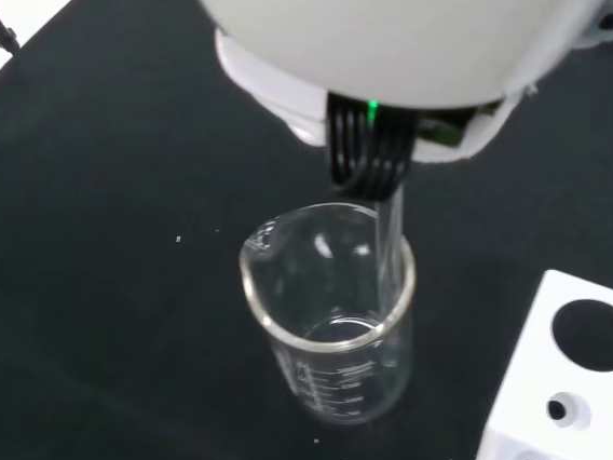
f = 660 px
> Tell me the distance from the viewpoint to the spot at pixel 256,150.
A. 22.4 centimeters
B. 43.5 centimeters
B. 43.5 centimeters
> Is it the spot at pixel 157,116 or the spot at pixel 370,459 that's farther from the camera?
A. the spot at pixel 370,459
B. the spot at pixel 157,116
B. the spot at pixel 157,116
> Is the gap between the camera and the spot at pixel 298,457 smaller than 20 centimeters?
A. Yes
B. No
B. No
